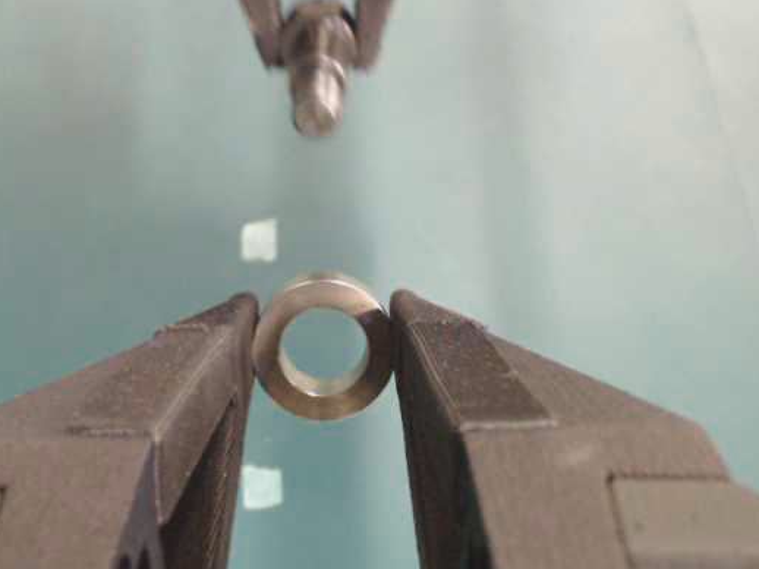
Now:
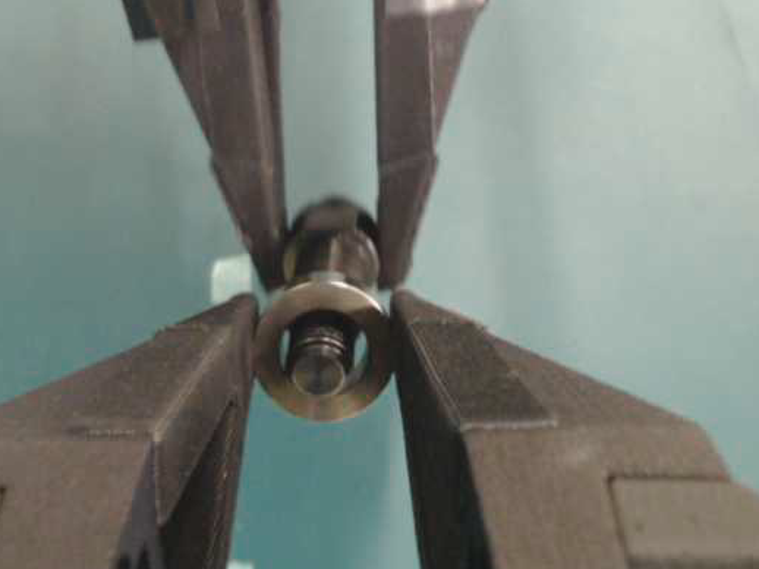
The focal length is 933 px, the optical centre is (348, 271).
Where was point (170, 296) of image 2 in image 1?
[202, 225]
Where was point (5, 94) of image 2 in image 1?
[60, 60]
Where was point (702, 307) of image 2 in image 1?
[649, 239]
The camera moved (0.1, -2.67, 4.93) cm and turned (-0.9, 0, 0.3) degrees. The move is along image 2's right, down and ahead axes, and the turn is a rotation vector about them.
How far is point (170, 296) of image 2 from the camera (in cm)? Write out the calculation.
Same point in image 1: (202, 225)
Lens distortion: small
With the camera's turn undone = (202, 225) rotated by (0.9, 0, -0.3) degrees = (202, 211)
Disparity in y = 211 - 296 = -85 px
Pixels from centre = 211 - 271 = -60 px
Depth = (focal length * move down - pixels from centre * move ahead) / disparity = (933 * (-2.67) - (-60) * 4.93) / (-85) = (-2491.11 - (-295.8)) / (-85) = -2195.31 / (-85) = 25.8 cm
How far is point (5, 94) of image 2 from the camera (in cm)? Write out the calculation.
Same point in image 1: (60, 60)
Lens distortion: small
With the camera's turn undone = (60, 60) rotated by (0.9, 0, -0.3) degrees = (58, 46)
Disparity in x = 58 - 5 = 53 px
Pixels from centre = 58 - 348 = -290 px
Depth = (focal length * move right - pixels from centre * move ahead) / disparity = (933 * 0.1 - (-290) * 4.93) / 53 = (93.3 - (-1429.7)) / 53 = 1523 / 53 = 28.7 cm
